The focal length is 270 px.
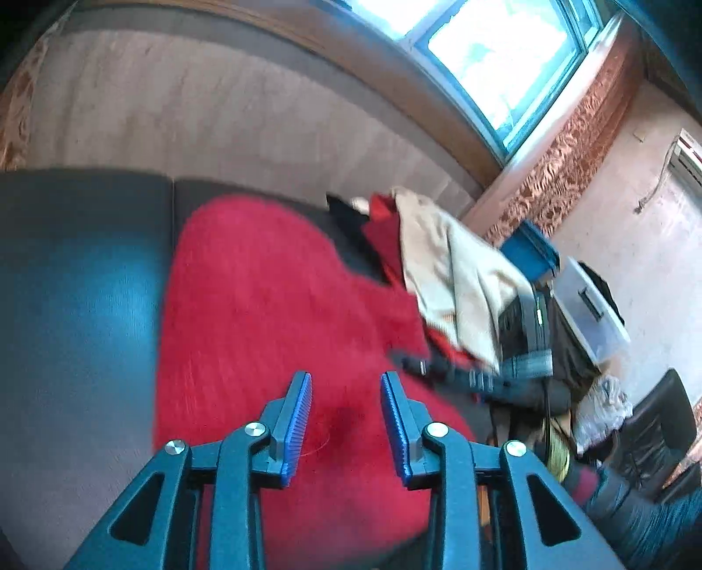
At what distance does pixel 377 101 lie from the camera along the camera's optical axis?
1.690 feet

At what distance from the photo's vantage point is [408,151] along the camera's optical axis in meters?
0.670

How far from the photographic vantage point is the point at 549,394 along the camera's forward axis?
17.9 centimetres

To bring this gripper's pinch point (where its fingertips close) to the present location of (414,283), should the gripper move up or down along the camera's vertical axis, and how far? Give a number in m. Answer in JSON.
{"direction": "up", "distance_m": 0.068}

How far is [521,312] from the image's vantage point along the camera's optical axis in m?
0.211

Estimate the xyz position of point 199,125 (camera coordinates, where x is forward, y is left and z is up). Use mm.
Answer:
(399, 296, 358)

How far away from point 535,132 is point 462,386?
101.5cm

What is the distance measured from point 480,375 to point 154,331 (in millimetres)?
270

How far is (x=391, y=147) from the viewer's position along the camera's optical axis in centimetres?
64.3

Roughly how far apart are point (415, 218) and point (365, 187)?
26.3cm

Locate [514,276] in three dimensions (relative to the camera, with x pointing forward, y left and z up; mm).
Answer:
(504, -369, 55)

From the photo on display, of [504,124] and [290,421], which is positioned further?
[504,124]

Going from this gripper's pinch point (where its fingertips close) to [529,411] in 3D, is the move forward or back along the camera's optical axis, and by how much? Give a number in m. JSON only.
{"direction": "forward", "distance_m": 0.052}

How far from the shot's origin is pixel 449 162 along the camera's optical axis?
2.464 ft

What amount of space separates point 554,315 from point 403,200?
2.344 ft

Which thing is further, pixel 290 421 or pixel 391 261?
pixel 391 261

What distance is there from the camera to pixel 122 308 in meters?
0.174

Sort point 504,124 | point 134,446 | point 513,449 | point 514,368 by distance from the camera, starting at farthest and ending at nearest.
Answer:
point 504,124 > point 514,368 > point 134,446 > point 513,449

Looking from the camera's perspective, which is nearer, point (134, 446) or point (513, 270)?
point (134, 446)

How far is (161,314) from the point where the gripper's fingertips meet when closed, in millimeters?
178

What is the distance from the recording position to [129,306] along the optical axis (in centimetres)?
18.0

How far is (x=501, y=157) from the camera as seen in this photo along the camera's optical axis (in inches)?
32.59

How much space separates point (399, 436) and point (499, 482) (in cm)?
3.8

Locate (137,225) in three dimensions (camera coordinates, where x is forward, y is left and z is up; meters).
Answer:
(0.239, 0.246, 0.090)

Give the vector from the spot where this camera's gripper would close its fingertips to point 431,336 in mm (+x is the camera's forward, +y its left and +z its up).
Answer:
(290, -139, -22)

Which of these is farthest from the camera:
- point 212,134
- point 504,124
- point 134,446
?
point 504,124

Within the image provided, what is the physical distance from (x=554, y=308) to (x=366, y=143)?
845mm
